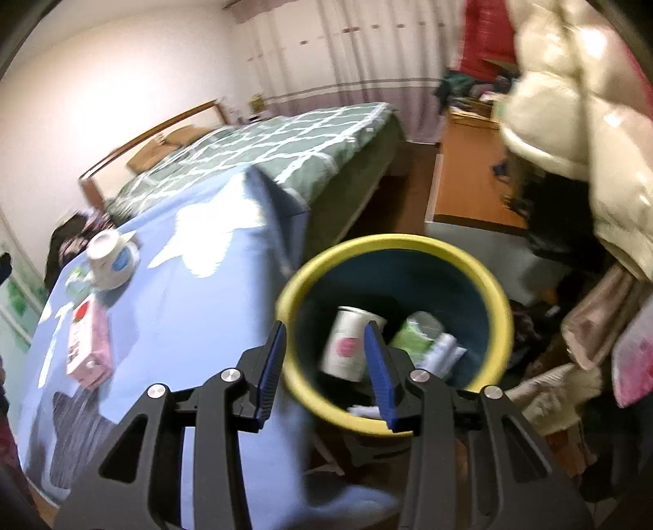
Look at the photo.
Point [452, 265] has a depth from the camera of two hundred seventy millimetres.
The z-distance from the camera to point [326, 271] is three hundred four millimetres.
As the crow flies, point [452, 265] to point [259, 144] is one thousand five hundred sixteen millimetres.
In this image, the depth of point [481, 164] is roughly six hundred eighty-four millimetres.
The camera sees point [497, 154] at a depth of seven hundred thirty-eight millimetres.
Of point [259, 144] and point [382, 360], the lower depth value goes to point [382, 360].
Point [326, 271] and point [382, 360] are two hundred twenty millimetres apart.
